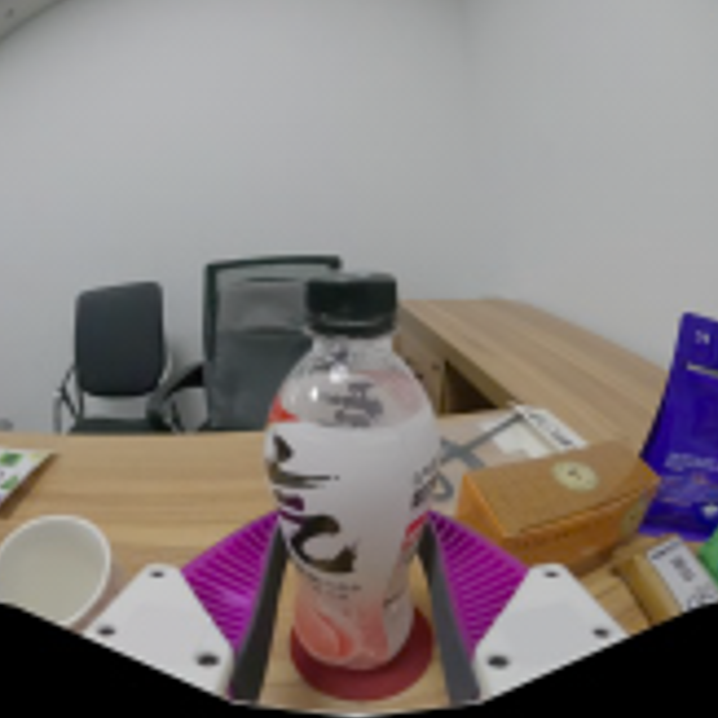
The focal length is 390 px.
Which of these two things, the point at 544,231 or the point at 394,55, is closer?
the point at 544,231

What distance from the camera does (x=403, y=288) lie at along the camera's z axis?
1.568 meters

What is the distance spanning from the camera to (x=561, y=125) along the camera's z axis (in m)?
0.889

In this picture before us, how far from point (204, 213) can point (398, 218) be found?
76.4 centimetres

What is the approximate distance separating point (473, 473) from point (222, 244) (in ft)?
4.542

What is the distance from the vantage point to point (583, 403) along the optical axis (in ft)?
1.670

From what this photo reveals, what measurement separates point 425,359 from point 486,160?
967 millimetres

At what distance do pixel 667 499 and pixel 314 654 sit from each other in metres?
0.301

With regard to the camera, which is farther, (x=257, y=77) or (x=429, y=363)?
(x=257, y=77)

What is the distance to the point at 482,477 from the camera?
0.238 m

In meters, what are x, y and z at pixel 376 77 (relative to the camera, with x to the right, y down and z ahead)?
(0.073, -1.153, 1.258)

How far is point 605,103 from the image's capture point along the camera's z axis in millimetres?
682

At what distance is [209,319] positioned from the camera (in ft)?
3.446

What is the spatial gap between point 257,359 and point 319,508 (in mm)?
885

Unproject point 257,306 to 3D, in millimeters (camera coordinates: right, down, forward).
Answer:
(-268, -141, 990)

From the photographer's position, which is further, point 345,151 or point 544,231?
point 345,151

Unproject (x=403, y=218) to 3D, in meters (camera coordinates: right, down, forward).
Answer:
(0.177, -0.568, 1.474)

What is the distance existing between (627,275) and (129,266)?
1692mm

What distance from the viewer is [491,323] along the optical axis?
37.67 inches

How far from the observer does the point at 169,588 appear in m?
0.083

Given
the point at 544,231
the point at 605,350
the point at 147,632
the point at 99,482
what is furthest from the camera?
the point at 544,231

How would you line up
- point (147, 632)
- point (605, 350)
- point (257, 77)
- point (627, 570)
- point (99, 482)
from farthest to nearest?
1. point (257, 77)
2. point (605, 350)
3. point (99, 482)
4. point (627, 570)
5. point (147, 632)

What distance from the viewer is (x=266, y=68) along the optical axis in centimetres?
116.7
